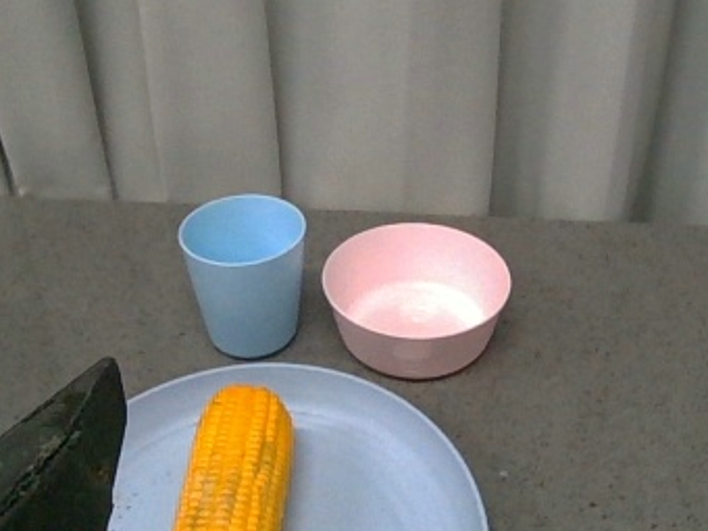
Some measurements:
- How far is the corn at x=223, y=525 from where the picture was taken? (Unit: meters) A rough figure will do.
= 0.38
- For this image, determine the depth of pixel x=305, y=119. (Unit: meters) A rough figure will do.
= 0.66
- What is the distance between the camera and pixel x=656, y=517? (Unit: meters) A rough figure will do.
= 0.44
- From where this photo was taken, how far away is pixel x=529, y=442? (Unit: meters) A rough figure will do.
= 0.48
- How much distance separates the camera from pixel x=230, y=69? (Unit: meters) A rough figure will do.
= 0.62
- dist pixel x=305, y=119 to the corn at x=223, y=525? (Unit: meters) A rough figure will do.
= 0.36
